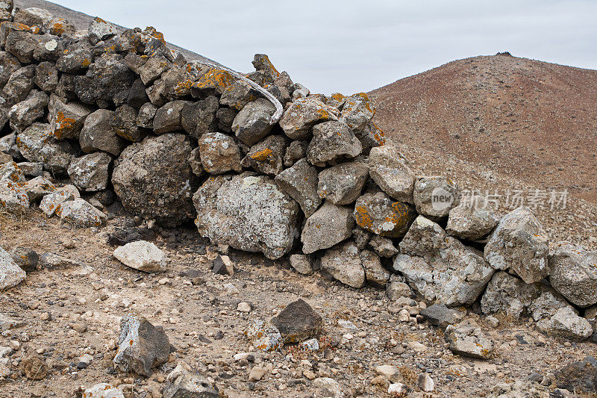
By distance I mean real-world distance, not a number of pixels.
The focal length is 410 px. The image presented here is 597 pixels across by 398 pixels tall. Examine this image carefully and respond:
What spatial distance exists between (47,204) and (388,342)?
6.25m

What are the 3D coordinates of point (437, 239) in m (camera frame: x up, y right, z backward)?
(-0.58, 1.99, -5.92)

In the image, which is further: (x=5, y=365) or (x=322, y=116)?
(x=322, y=116)

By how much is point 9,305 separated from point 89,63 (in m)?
5.51

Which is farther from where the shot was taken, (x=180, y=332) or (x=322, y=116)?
(x=322, y=116)

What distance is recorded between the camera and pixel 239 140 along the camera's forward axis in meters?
7.33

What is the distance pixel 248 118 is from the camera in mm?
7035

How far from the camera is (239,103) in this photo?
7.30 m

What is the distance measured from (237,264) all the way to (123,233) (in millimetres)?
2033

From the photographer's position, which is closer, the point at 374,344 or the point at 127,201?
the point at 374,344

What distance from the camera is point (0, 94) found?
9.20m

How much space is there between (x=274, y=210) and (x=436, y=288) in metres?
2.76

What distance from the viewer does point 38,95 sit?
29.2ft

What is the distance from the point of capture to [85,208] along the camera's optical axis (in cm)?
720

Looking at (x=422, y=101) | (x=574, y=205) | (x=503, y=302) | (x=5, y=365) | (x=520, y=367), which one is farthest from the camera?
(x=422, y=101)

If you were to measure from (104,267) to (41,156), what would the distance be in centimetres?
374

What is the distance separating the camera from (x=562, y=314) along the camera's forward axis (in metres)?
5.21

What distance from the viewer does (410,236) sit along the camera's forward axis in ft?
19.9

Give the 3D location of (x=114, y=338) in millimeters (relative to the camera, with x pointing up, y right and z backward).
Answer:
(-1441, -1900, -4270)

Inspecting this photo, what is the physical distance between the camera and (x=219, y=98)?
7.57m

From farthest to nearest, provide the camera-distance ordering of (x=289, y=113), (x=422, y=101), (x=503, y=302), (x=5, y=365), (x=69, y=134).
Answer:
(x=422, y=101), (x=69, y=134), (x=289, y=113), (x=503, y=302), (x=5, y=365)

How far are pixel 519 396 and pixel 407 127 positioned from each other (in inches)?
933

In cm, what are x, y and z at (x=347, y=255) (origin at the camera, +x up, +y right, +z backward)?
(-87, 76, -643)
